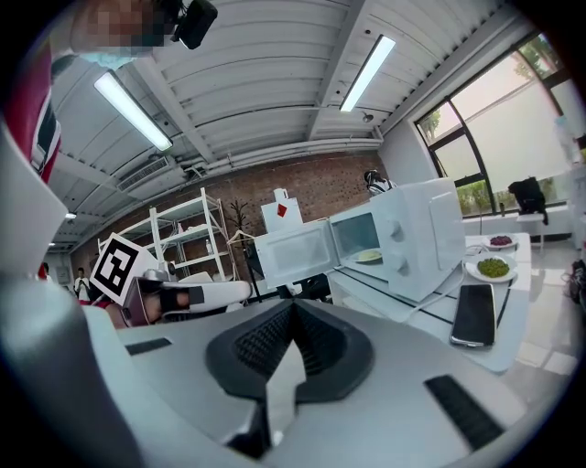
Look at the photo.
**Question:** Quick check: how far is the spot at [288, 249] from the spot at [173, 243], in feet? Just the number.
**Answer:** 8.1

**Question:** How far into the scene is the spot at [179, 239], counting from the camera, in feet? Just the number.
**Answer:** 5.7

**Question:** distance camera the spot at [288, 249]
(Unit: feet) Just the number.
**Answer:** 1.9

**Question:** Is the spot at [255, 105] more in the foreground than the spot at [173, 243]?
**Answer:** Yes

